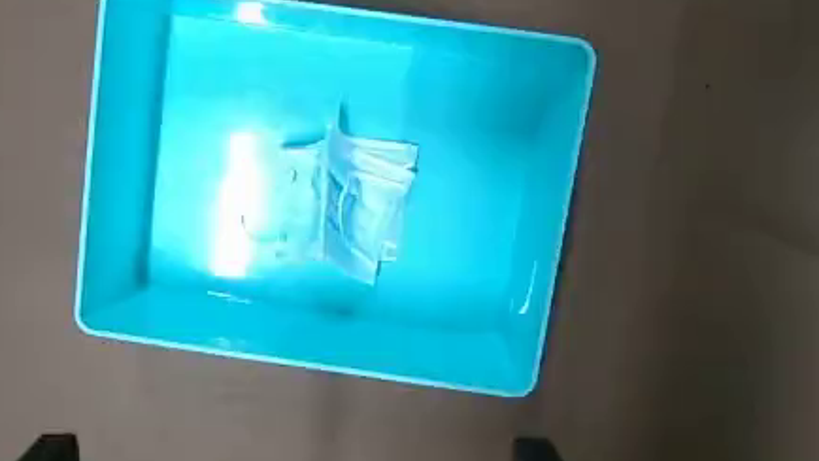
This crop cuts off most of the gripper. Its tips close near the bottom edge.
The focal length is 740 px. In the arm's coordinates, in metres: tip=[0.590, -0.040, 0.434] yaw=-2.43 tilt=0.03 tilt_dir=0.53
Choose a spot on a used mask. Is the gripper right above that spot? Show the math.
Used mask: pixel (359, 201)
Spot straight below the gripper: (356, 209)
Gap right in the image ≈ 0.002 m
Gap up in the image ≈ 0.006 m
Image right, in the arm's axes = (cos(yaw), sin(yaw)) = (cos(-2.43), sin(-2.43)) = (-0.757, -0.653)
Image up, in the arm's axes = (-sin(yaw), cos(yaw)) = (0.653, -0.757)
Move = gap right × image right + gap up × image up = 0.002 × (-0.757, -0.653) + 0.006 × (0.653, -0.757) = (0.002, -0.006) m
Target = tip + move = (0.590, -0.040) + (0.002, -0.006) = (0.592, -0.046) m
Distance to move = √(0.002² + (-0.006)²) = 0.006 m
Lined up (within 0.02 m)? 0.006 < 0.02, so yes
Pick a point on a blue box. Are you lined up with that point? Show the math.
Blue box: pixel (333, 312)
Spot straight below the gripper: (356, 209)
Gap right in the image ≈ -0.018 m
Gap up in the image ≈ -0.086 m
Image right, in the arm's axes = (cos(yaw), sin(yaw)) = (cos(-2.43), sin(-2.43)) = (-0.757, -0.653)
Image up, in the arm's axes = (-sin(yaw), cos(yaw)) = (0.653, -0.757)
Move = gap right × image right + gap up × image up = -0.018 × (-0.757, -0.653) + (-0.086) × (0.653, -0.757) = (-0.043, 0.077) m
Target = tip + move = (0.590, -0.040) + (-0.043, 0.077) = (0.547, 0.037) m
Distance to move = √((-0.043)² + 0.077²) = 0.088 m
Lined up (within 0.02 m)? 0.088 ≥ 0.02, so no
